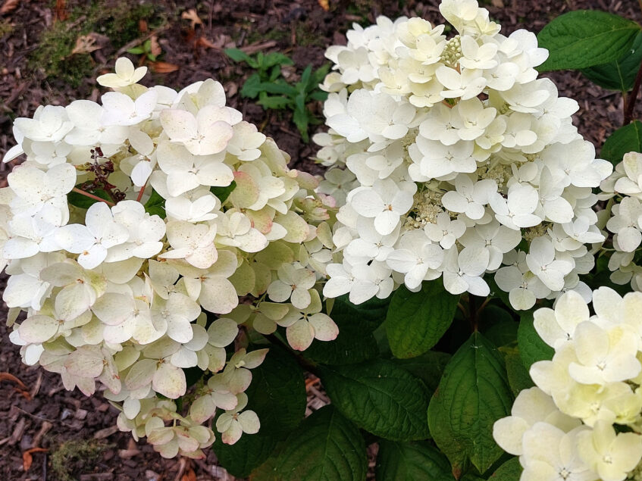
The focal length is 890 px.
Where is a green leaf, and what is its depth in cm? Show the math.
Location: (471, 406)
Edges: (458, 476), (480, 334)
Apparent span = sqrt((480 - 458)^2 + (476 - 334)^2) = 144 px
Actual span: about 8.0 cm
Distance from the camera = focal length * actual span / apparent span = 890 * 8.0 / 144 = 49.4 cm
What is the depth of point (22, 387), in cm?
71.7
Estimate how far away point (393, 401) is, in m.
0.526
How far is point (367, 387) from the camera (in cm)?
52.9
